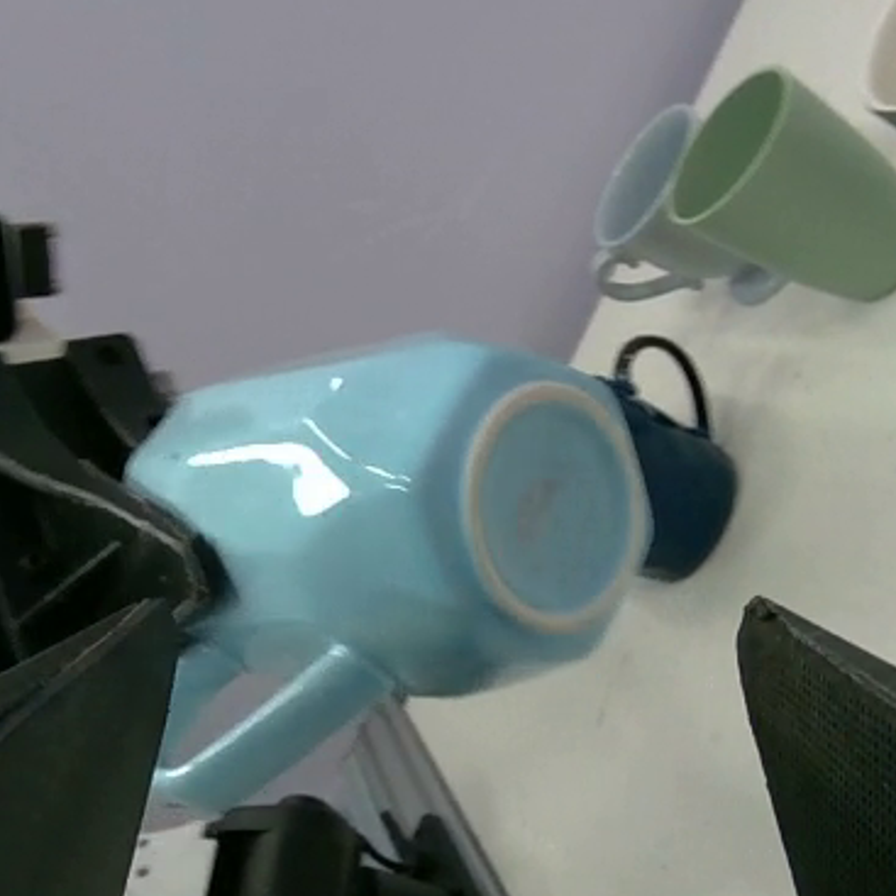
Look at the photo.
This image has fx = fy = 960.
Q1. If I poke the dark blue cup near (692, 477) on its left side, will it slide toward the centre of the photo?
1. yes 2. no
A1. 2. no

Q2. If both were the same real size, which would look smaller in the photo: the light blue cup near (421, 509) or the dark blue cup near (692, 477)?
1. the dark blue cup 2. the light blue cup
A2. 1. the dark blue cup

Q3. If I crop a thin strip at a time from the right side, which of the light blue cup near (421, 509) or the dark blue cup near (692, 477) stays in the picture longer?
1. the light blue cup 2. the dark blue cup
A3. 1. the light blue cup

